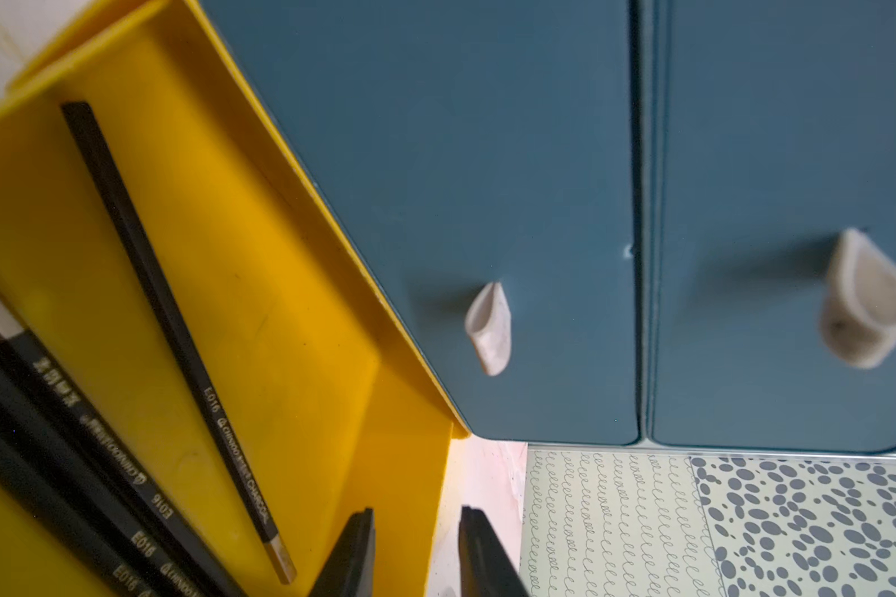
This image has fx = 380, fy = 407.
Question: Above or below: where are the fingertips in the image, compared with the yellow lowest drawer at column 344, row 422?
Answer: below

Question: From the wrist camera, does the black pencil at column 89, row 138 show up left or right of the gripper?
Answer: left

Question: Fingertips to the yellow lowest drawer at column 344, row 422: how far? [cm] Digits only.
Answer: 11.9

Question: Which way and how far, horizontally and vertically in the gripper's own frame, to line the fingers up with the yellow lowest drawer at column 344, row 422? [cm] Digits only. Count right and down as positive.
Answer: [-4.0, 5.3]

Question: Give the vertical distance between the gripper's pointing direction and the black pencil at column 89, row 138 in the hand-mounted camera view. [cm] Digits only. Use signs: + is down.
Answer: -8.2

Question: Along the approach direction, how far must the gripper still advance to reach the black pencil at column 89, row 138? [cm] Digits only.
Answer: 5.4

